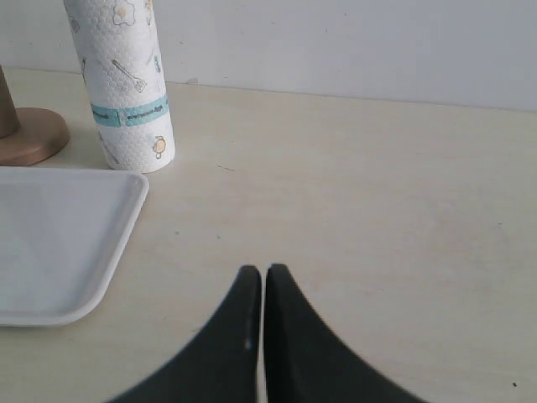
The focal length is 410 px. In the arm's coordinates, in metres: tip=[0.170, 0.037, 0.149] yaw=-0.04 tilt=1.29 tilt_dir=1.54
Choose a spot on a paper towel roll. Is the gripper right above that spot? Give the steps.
Paper towel roll: pixel (114, 31)
Spot straight below the gripper: below the picture
Gap right in the picture ≈ -0.136 m
Gap up in the picture ≈ 0.310 m
Picture right, in the arm's axes = (cos(yaw), sin(yaw)) = (cos(-0.04), sin(-0.04)) = (0.999, -0.040)
Picture up, in the arm's axes = (-sin(yaw), cos(yaw)) = (0.040, 0.999)
Move = gap right × picture right + gap up × picture up = -0.136 × (0.999, -0.040) + 0.310 × (0.040, 0.999) = (-0.123, 0.315) m
New position = tip + move = (0.170, 0.037) + (-0.123, 0.315) = (0.047, 0.352) m
Length of the move = √((-0.123)² + 0.315²) = 0.338 m
Lined up (within 0.02 m)? 0.338 ≥ 0.02, so no
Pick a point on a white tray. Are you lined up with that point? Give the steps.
White tray: pixel (68, 220)
Spot straight below the gripper: below the picture
Gap right in the picture ≈ -0.188 m
Gap up in the picture ≈ 0.223 m
Picture right, in the arm's axes = (cos(yaw), sin(yaw)) = (cos(-0.04), sin(-0.04)) = (0.999, -0.040)
Picture up, in the arm's axes = (-sin(yaw), cos(yaw)) = (0.040, 0.999)
Move = gap right × picture right + gap up × picture up = -0.188 × (0.999, -0.040) + 0.223 × (0.040, 0.999) = (-0.179, 0.230) m
New position = tip + move = (0.170, 0.037) + (-0.179, 0.230) = (-0.009, 0.267) m
Length of the move = √((-0.179)² + 0.230²) = 0.291 m
Lined up (within 0.02 m)? 0.291 ≥ 0.02, so no
